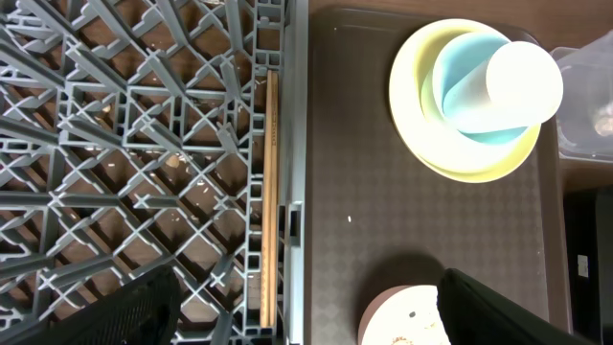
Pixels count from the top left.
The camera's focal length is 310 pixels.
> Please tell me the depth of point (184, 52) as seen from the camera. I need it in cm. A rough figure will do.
31 cm
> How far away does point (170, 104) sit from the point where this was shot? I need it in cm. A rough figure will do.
30 cm
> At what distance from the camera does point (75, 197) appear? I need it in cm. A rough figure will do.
27 cm
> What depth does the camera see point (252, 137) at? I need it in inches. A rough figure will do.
12 in
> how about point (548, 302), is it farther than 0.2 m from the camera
yes
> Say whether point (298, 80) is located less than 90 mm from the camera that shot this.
no
